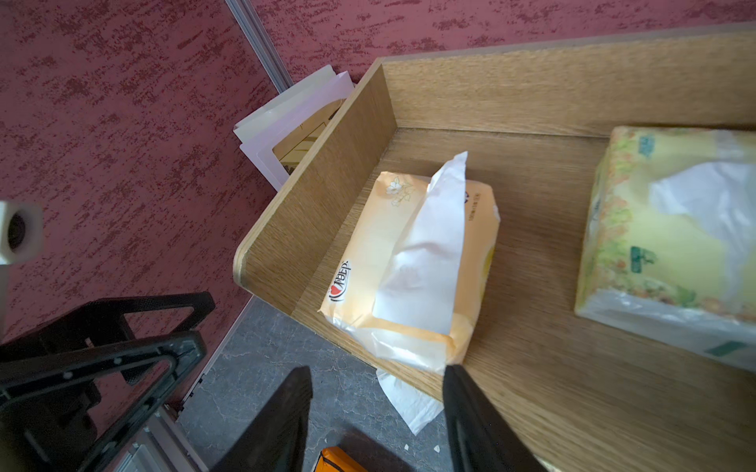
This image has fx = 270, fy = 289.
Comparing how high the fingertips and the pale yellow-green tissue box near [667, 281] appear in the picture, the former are lower.
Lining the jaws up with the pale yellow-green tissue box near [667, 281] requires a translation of 14.7 cm to the right and 0.7 cm up.
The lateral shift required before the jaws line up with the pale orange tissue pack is 1.0 cm to the right.
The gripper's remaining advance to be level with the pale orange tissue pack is 5.2 cm.
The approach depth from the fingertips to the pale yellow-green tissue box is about 4.7 cm.
